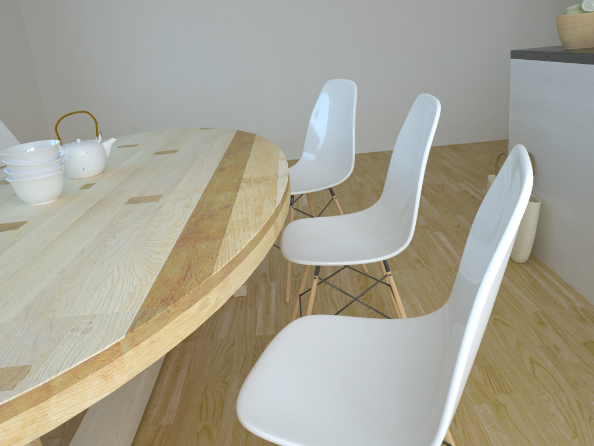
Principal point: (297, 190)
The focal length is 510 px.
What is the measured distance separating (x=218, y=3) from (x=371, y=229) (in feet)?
11.3

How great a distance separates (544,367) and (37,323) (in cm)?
155

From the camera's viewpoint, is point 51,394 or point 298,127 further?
point 298,127

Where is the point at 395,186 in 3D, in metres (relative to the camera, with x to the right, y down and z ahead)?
(0.34, -0.02, 1.75)

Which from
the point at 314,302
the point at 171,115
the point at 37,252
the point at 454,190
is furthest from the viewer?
the point at 171,115

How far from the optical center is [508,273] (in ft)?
7.59

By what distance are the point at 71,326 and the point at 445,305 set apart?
74cm

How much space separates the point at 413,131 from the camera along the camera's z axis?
166cm

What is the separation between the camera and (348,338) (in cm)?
112

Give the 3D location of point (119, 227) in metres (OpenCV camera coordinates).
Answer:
(-0.40, 0.08, 1.15)

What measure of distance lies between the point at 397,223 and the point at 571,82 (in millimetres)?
981

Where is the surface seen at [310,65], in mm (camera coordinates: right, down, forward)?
(120, -1140, 4702)

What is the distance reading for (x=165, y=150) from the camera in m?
2.01

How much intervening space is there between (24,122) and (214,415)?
12.2ft

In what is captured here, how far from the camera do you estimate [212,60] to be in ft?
15.3

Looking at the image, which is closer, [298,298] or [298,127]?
[298,298]

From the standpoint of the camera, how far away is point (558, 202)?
7.21 ft

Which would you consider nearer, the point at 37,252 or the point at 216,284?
the point at 216,284

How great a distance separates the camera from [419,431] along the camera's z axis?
822mm

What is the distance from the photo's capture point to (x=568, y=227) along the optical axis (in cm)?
214

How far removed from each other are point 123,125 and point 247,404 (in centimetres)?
430

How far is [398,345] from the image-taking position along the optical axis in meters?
1.08

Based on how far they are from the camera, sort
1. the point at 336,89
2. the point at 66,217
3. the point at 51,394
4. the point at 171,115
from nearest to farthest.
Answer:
1. the point at 51,394
2. the point at 66,217
3. the point at 336,89
4. the point at 171,115
